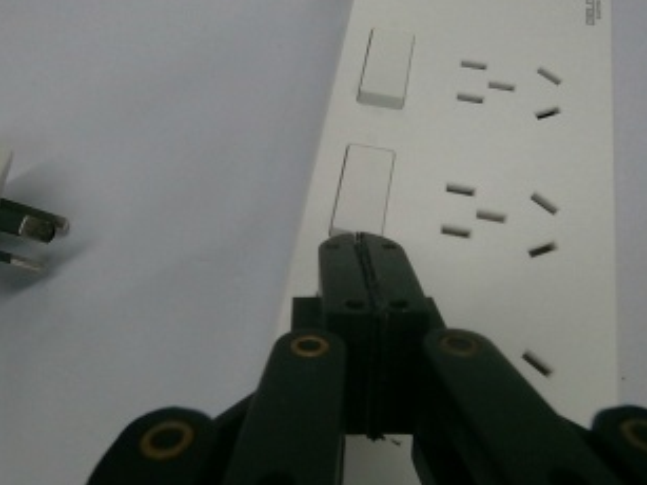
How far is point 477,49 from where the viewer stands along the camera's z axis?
147 mm

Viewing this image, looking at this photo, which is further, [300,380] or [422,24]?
[422,24]

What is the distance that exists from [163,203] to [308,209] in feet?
0.186

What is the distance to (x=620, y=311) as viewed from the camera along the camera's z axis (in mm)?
144

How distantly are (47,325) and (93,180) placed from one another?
0.167 ft

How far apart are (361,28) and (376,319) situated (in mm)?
109

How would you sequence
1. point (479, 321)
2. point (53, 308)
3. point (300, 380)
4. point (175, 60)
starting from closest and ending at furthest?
point (300, 380)
point (479, 321)
point (53, 308)
point (175, 60)

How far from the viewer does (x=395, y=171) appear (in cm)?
13.1

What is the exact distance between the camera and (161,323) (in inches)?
5.50

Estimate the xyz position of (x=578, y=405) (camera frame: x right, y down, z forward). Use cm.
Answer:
(6.1, 3.9, 11.0)

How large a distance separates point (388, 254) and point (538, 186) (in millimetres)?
62

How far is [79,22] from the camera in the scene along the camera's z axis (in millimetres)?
180

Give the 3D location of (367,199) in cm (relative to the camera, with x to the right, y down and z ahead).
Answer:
(1.2, -1.2, 12.7)

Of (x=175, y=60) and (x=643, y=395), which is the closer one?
(x=643, y=395)

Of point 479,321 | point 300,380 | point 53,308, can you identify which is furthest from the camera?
point 53,308

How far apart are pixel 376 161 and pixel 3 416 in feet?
0.432

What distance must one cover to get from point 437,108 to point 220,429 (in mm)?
113

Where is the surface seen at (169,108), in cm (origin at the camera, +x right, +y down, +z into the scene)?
(-5.7, -4.9, 16.7)

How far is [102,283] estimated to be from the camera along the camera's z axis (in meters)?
0.144

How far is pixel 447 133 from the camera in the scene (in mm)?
136

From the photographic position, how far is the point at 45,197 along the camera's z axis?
15.4 cm

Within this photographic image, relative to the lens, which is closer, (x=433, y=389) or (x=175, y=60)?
(x=433, y=389)

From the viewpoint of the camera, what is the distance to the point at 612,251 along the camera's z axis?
4.87 inches
